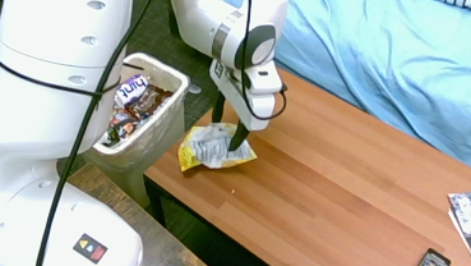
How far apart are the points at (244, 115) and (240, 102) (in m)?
0.028
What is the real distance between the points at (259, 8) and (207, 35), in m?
0.102
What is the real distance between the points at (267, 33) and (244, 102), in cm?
17.6
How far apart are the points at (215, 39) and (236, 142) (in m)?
0.274
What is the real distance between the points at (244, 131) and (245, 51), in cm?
23.4
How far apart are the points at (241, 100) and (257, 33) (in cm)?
18.9
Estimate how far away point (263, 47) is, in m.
0.841
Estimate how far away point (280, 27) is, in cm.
90.4
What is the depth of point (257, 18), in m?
0.834
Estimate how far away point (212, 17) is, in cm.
83.4
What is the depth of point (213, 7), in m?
0.844
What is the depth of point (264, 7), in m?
0.852
